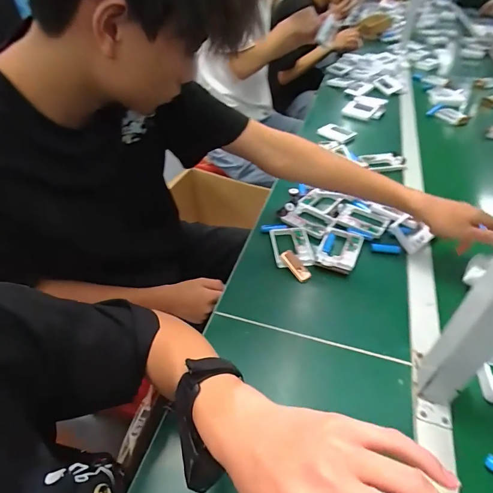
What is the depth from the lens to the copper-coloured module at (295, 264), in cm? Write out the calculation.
Opposite edges: (283, 252), (307, 280)
Actual size parallel to the image plane: about 6.5 cm
Size in the image = sqrt((307 - 283)^2 + (280 - 252)^2) = 37 px
Focal length: about 340 px
Distance = focal length * actual size / size in the image = 340 * 6.5 / 37 = 59.7 cm
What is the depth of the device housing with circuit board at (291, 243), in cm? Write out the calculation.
Opposite edges: (272, 248), (312, 248)
Actual size parallel to the image plane: about 7.6 cm
Size in the image = 312 - 272 = 40 px
Distance = focal length * actual size / size in the image = 340 * 7.6 / 40 = 64.6 cm
